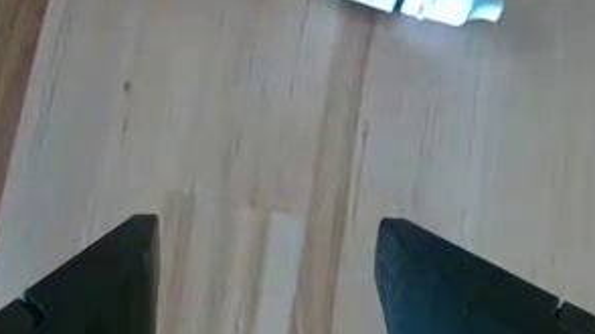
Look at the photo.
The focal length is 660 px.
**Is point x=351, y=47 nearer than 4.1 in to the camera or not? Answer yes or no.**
No

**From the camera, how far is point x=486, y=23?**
I'd estimate 7.5 in.

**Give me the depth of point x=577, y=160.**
Around 7.3 in.

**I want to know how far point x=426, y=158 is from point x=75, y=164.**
It comes to 3.9 in.

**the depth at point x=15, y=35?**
Somewhere near 7.5 in.

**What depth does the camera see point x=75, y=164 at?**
Somewhere near 7.3 in.

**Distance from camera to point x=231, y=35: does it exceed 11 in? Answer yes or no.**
No

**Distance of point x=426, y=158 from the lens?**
Depth: 7.3 in.

